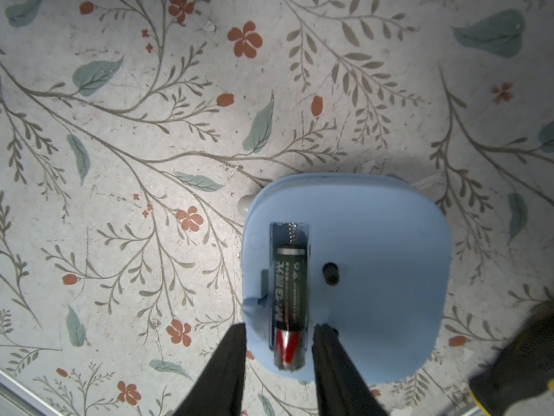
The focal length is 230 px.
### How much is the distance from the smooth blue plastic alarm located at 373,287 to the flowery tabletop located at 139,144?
Around 14.0 centimeters, point to point.

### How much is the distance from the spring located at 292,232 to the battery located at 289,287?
Around 2.1 centimeters, point to point.

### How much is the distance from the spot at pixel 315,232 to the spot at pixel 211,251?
Around 7.5 centimeters, point to point.

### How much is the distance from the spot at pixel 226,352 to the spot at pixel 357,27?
Around 14.5 centimeters, point to point.

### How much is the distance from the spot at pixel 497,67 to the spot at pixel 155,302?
Around 22.9 centimeters, point to point.

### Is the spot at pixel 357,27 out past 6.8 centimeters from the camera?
yep

